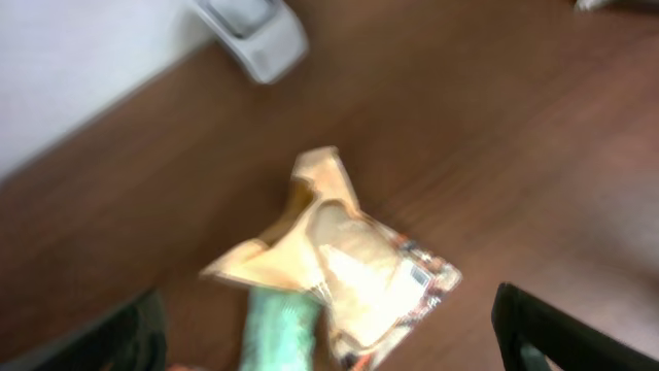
the pale green packet at (282, 315) separation from fingertips = 23.5 centimeters
